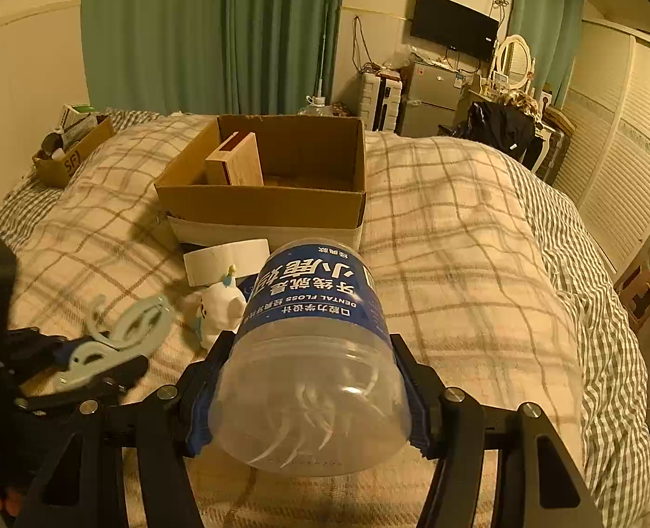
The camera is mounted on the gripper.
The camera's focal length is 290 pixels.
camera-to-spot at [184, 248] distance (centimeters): 33
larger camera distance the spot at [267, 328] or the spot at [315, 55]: spot at [315, 55]
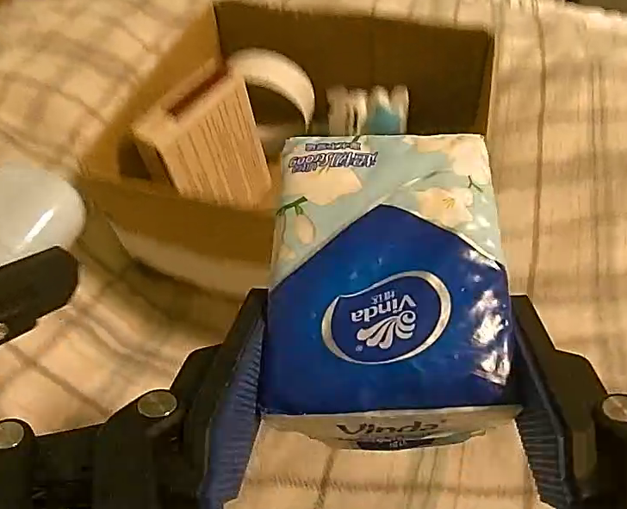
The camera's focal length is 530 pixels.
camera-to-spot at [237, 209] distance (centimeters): 26
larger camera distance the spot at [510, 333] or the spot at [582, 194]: spot at [582, 194]
